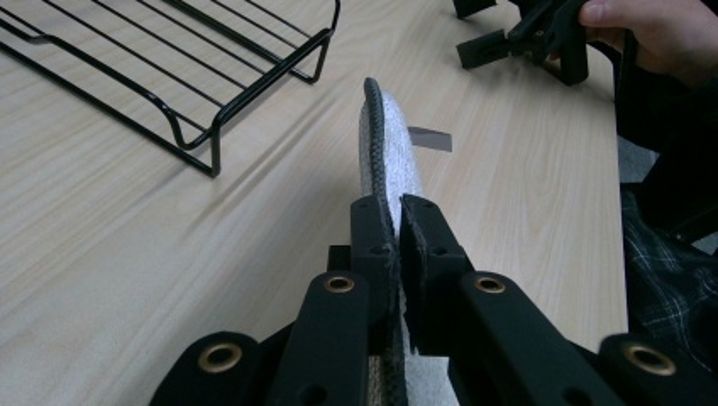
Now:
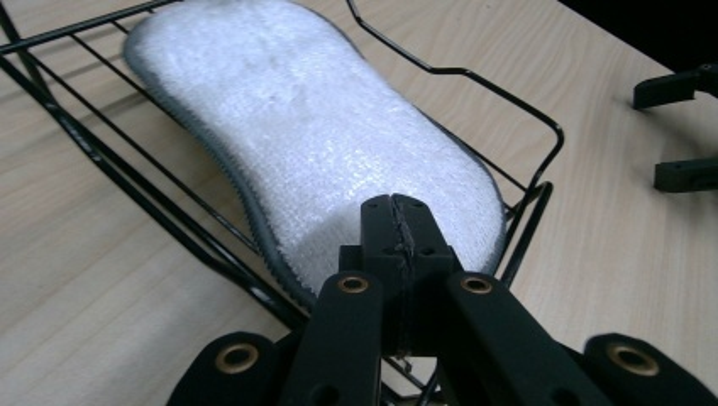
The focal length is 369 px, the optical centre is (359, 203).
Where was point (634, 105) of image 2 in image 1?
[457, 15]
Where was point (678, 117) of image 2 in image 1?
[492, 22]
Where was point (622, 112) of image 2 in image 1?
[447, 20]
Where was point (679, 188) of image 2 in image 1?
[475, 62]
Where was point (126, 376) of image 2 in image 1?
out of view
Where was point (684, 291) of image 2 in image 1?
[470, 127]
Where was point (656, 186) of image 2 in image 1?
[463, 66]
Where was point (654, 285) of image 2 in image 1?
[446, 122]
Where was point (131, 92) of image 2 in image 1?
out of view
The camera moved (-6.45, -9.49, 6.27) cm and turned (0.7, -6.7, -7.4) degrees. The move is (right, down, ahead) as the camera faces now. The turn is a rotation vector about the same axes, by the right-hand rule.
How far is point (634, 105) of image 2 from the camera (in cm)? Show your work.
In image 1: (457, 15)
Lens distortion: small
With the camera's turn undone = (457, 15) rotated by (-0.7, 6.7, 7.4) degrees = (528, 30)
Parallax in x = 528 - 634 = -106 px
Pixels from centre = 528 - 359 = 169 px
Depth = (focal length × move right - pixels from centre × move ahead) / parallax = (369 × (-6.45) - 169 × 6.27) / (-106) = (-2380.05 - 1059.63) / (-106) = -3439.68 / (-106) = 32.4 cm
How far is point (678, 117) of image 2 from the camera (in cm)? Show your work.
In image 1: (492, 22)
Lens distortion: small
With the camera's turn undone = (492, 22) rotated by (-0.7, 6.7, 7.4) degrees = (566, 40)
Parallax in x = 566 - 678 = -112 px
Pixels from centre = 566 - 359 = 207 px
Depth = (focal length × move right - pixels from centre × move ahead) / parallax = (369 × (-6.45) - 207 × 6.27) / (-112) = (-2380.05 - 1297.89) / (-112) = -3677.94 / (-112) = 32.8 cm
